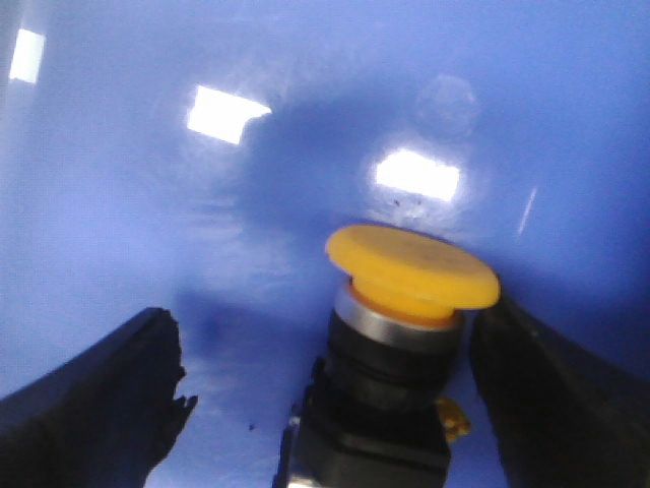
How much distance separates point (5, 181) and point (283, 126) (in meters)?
0.071

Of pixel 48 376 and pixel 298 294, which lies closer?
pixel 48 376

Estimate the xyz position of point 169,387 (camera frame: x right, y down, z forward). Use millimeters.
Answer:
(-34, 36, 109)

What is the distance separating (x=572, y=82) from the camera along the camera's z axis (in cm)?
11.9

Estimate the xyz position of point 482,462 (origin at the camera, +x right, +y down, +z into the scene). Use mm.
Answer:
(41, 63, 133)

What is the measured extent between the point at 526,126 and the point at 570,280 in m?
0.040

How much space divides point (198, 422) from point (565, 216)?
0.357ft

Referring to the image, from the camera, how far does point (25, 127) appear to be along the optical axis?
0.124 m

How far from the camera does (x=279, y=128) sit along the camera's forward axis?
0.122 metres

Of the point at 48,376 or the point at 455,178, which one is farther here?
the point at 455,178

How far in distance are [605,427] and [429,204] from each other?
6.5 centimetres

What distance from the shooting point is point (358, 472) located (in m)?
0.098

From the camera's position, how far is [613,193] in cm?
12.3

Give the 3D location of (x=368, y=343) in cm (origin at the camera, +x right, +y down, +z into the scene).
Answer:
(0.9, 2.5, 10.2)

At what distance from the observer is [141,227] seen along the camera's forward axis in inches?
5.05

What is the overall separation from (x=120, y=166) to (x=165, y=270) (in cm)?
2.9

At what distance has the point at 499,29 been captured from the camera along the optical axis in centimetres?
11.8

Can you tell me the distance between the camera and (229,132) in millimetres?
123

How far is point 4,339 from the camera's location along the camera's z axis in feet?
0.433

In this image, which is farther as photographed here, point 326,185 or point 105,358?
point 326,185
